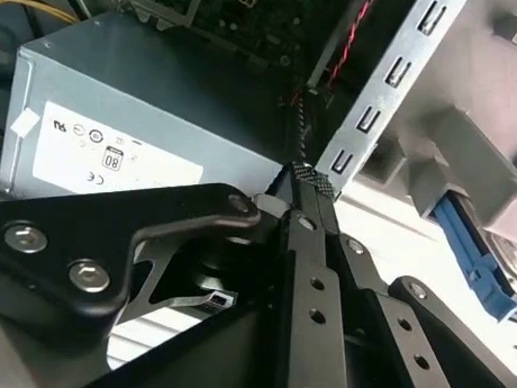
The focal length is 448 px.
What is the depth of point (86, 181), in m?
0.224
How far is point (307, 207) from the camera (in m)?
0.141
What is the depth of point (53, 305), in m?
0.066
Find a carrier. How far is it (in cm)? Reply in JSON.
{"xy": [473, 261], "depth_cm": 29.2}
